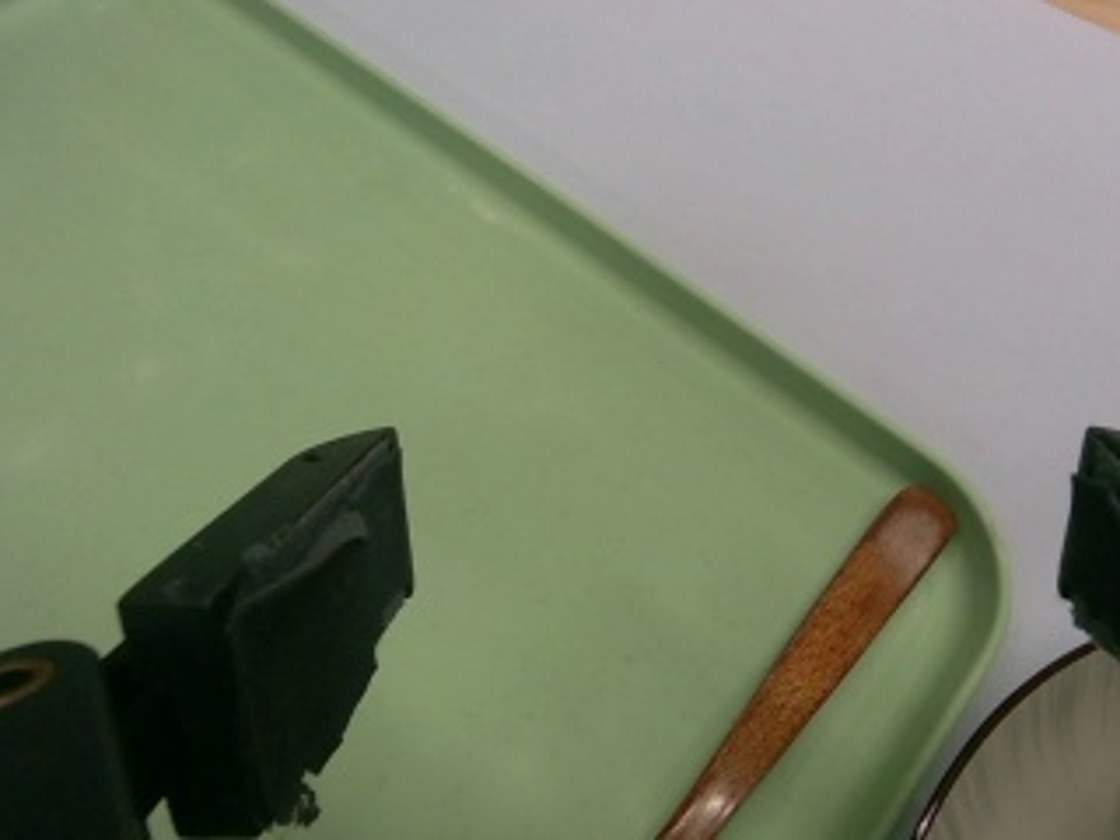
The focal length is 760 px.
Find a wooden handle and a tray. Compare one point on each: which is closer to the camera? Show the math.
Wooden handle: pixel (904, 537), depth: about 18.1 cm
Tray: pixel (253, 271), depth: about 21.4 cm
Compare the depths: 18.1 < 21.4
Closer: wooden handle
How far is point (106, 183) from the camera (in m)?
0.227
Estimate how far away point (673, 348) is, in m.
0.209
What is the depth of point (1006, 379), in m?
0.215
